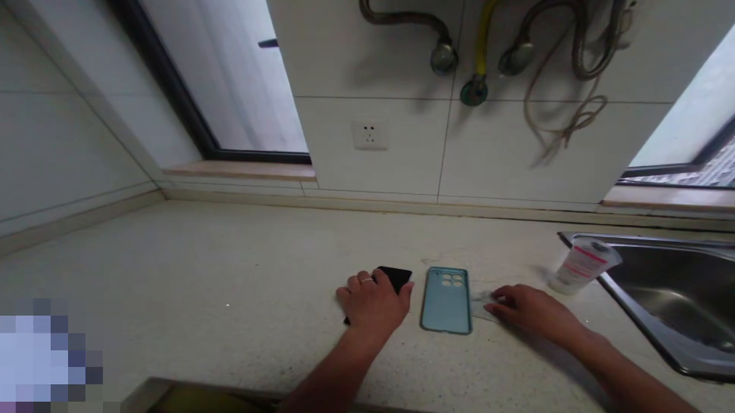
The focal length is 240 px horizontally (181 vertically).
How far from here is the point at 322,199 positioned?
31.50 inches

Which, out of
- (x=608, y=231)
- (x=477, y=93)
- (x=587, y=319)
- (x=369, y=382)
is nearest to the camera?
(x=369, y=382)

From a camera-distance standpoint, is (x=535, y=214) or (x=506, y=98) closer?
(x=506, y=98)

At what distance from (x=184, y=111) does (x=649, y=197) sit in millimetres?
1467

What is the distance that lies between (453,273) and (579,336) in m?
0.231

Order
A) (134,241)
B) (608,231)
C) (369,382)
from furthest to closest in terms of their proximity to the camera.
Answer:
1. (134,241)
2. (608,231)
3. (369,382)

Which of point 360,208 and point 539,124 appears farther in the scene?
point 360,208

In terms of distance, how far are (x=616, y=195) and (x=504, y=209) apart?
0.307m

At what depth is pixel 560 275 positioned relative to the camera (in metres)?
0.349

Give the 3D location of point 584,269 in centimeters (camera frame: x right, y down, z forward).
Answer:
(34.8, 13.3, 31.1)

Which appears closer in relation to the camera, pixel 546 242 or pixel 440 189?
pixel 546 242

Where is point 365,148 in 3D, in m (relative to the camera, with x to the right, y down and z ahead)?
(0.001, -0.194, 0.662)

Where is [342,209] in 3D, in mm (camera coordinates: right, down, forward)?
(-77, 18, 801)

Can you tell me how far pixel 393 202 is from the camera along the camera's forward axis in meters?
0.737

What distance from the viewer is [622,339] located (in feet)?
0.843

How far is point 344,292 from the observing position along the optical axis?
36.3cm

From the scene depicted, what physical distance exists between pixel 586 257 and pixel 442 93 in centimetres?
51.8

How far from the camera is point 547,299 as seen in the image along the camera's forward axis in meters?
0.272

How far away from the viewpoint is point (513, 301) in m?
0.302

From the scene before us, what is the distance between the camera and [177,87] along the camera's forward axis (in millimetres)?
925

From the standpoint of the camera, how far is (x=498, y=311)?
0.313 m

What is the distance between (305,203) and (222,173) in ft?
0.914

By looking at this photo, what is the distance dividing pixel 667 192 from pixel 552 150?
416 mm
